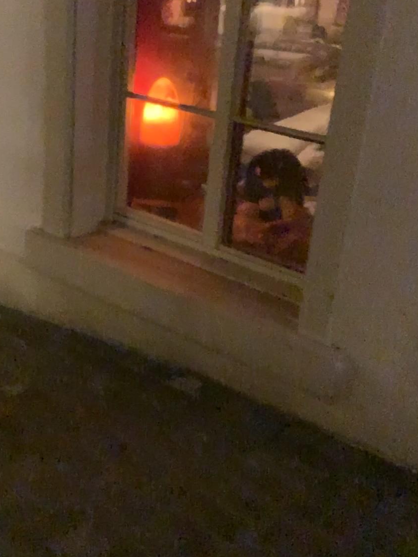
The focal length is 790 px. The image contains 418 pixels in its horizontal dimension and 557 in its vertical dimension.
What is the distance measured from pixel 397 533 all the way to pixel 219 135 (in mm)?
1380

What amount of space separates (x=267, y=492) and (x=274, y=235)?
95cm

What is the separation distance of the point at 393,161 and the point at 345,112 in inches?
7.1

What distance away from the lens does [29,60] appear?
9.28 feet

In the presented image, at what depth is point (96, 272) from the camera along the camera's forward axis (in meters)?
2.80

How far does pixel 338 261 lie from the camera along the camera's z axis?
2.24 meters

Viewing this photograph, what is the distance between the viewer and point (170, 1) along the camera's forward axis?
8.76ft

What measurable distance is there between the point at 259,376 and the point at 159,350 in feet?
1.39

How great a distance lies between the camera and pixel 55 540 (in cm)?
190

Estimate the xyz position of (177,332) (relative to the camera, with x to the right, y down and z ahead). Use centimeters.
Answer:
(-10, 18, 264)

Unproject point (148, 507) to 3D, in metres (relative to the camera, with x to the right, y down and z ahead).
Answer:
(-0.16, 0.59, 2.03)

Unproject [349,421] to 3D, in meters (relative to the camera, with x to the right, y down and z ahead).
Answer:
(0.41, 0.42, 2.33)

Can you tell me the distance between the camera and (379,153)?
2.08 metres

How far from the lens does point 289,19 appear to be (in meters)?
2.40

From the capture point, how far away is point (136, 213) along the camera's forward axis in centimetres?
306

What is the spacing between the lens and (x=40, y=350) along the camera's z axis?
283cm
